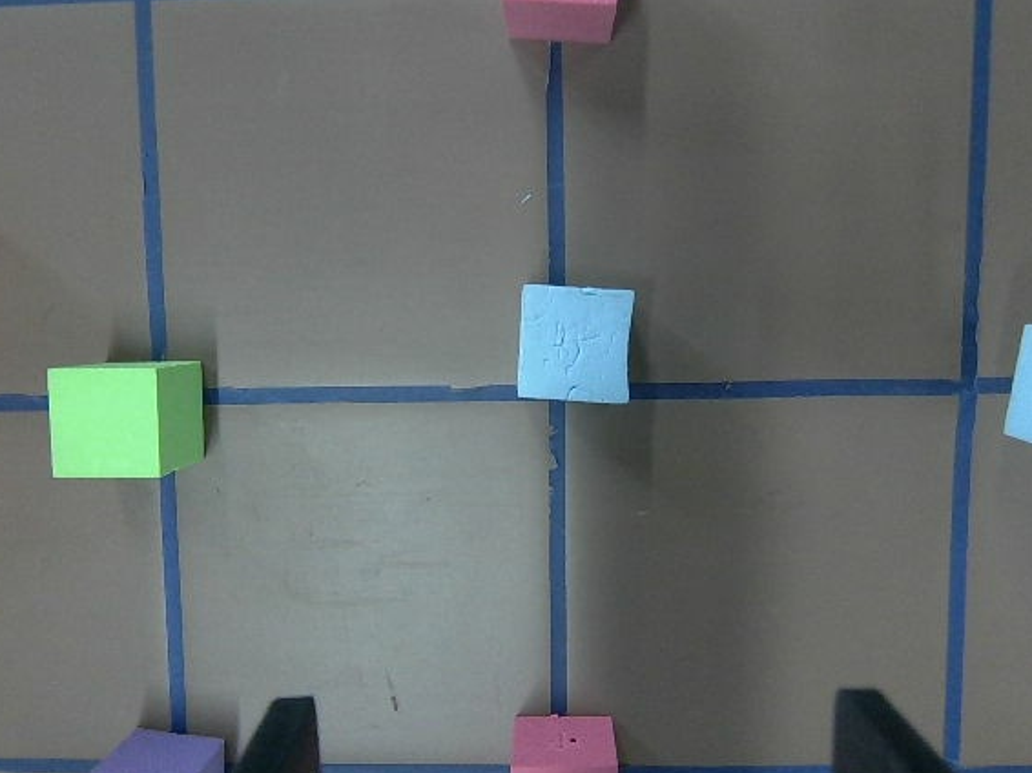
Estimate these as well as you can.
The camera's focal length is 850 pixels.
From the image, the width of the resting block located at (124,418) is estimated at 0.081 m.
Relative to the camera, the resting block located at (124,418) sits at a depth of 0.451 m.
